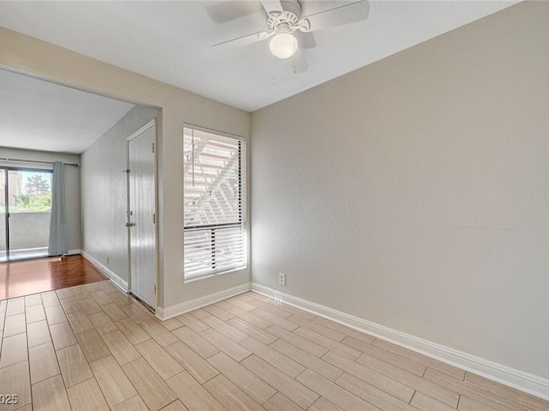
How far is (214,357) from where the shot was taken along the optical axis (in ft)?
6.53

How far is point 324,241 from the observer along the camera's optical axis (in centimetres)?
266

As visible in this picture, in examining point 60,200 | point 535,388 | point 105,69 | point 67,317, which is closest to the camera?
point 535,388

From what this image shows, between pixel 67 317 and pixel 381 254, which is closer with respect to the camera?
pixel 381 254

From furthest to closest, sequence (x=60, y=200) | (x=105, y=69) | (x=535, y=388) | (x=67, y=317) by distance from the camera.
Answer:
(x=60, y=200), (x=67, y=317), (x=105, y=69), (x=535, y=388)

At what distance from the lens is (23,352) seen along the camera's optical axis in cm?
206

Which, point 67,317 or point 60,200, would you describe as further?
point 60,200

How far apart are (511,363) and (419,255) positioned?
849mm

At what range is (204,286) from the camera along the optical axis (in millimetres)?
2993

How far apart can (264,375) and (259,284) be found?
162cm

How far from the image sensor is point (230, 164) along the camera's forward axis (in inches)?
131

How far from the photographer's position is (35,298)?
10.6ft

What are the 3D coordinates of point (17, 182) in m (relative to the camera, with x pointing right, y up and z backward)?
(-6.00, 0.54, -5.70)

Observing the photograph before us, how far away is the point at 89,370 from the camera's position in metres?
1.83

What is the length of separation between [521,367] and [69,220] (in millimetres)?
8248

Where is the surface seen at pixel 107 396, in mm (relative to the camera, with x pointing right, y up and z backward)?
(-1089, -1247, -1597)

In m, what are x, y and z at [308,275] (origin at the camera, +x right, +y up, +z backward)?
(0.39, -0.80, -2.81)

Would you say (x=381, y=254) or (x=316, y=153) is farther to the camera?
(x=316, y=153)

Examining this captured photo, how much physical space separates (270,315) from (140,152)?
2538mm

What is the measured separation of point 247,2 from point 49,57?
168 cm

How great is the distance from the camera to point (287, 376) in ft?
5.83

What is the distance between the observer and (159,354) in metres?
2.03

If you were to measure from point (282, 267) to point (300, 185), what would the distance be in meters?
1.06
